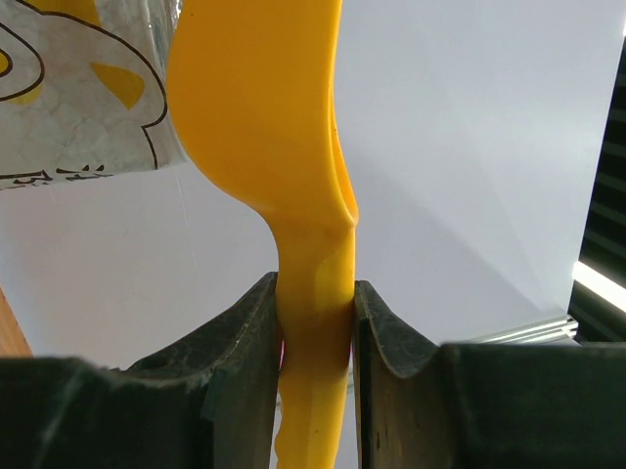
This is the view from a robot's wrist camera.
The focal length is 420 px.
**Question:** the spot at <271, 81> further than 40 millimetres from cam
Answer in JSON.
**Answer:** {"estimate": true}

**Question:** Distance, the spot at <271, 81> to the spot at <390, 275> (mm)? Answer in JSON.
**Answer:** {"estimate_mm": 640}

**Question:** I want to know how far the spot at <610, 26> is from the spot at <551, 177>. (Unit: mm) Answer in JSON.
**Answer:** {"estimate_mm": 240}

